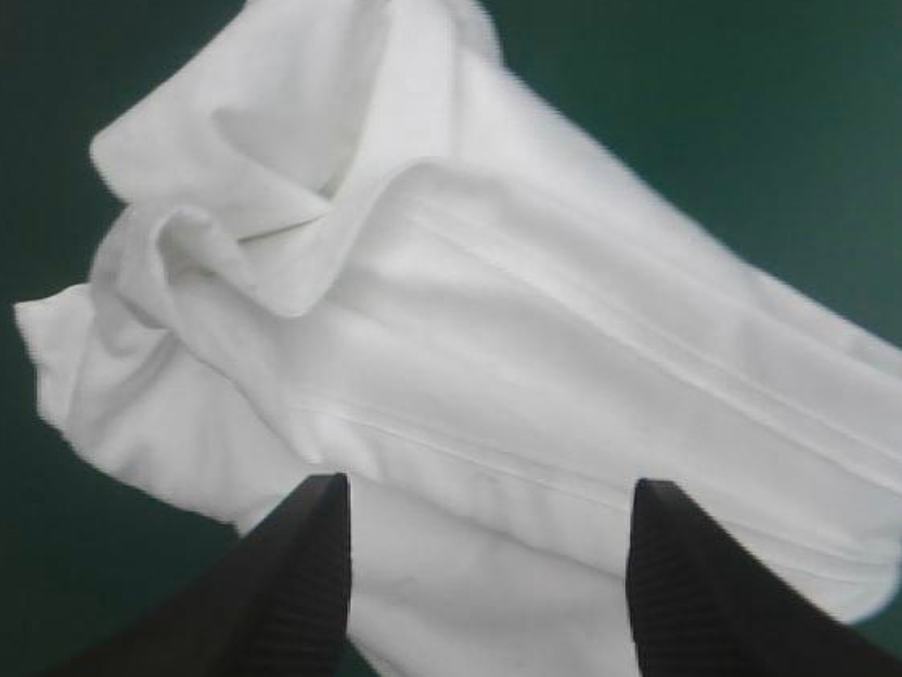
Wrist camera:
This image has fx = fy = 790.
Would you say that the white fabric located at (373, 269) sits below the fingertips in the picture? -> no
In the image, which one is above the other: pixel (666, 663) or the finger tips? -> the finger tips
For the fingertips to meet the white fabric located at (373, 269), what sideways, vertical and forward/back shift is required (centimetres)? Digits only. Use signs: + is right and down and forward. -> (-3.5, -0.3, 13.1)
